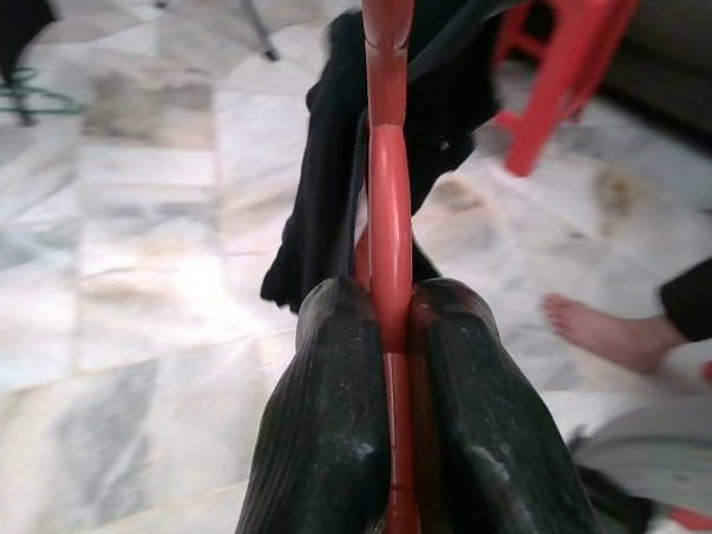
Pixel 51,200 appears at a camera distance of 90.1 centimeters.
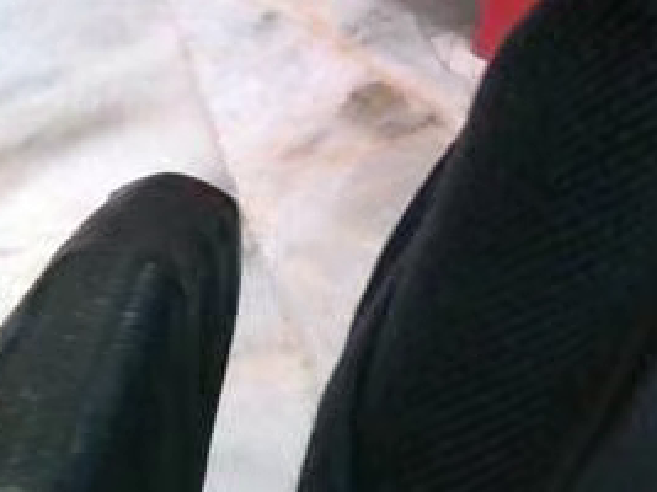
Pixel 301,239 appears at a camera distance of 99.2 centimeters.
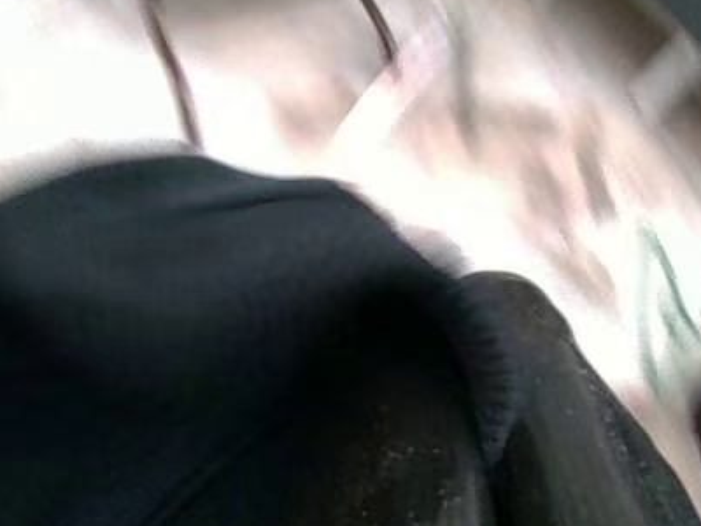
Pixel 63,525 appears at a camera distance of 8.8 centimeters.
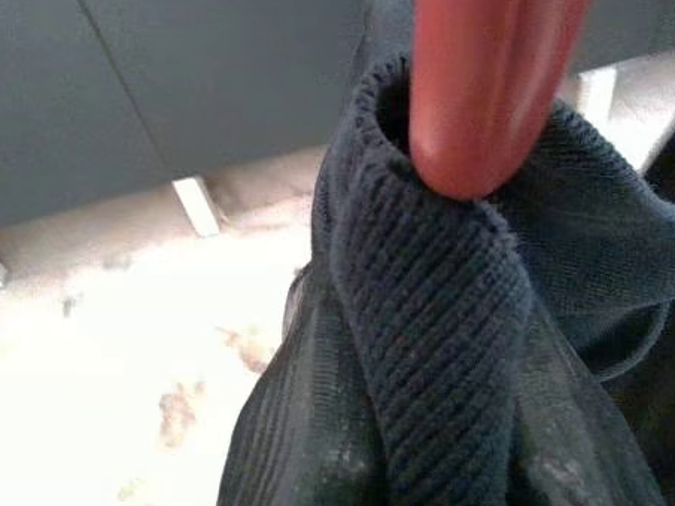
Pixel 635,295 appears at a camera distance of 9.7 centimeters.
